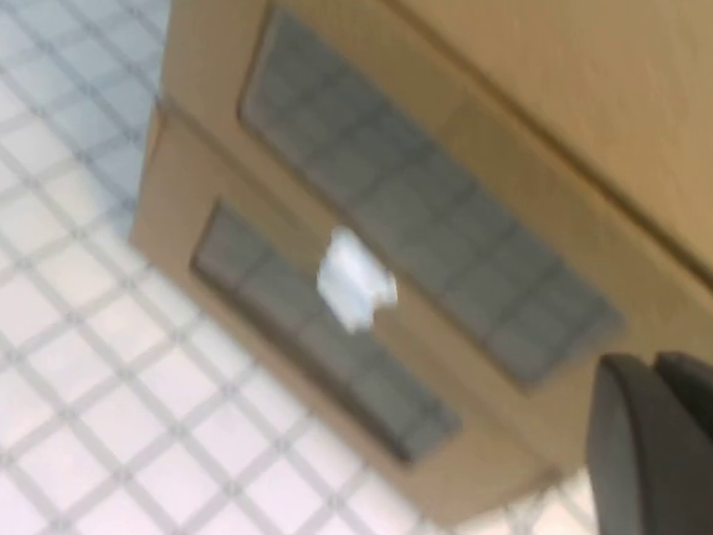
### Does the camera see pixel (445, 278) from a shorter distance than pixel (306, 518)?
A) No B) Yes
B

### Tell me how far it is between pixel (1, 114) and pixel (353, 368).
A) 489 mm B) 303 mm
B

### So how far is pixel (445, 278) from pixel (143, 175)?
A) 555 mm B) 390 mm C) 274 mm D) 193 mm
D

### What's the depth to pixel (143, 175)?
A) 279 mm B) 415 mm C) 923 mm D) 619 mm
B

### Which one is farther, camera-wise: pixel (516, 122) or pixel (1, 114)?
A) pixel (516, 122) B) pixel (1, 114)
B

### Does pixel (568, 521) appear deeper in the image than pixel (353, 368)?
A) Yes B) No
A

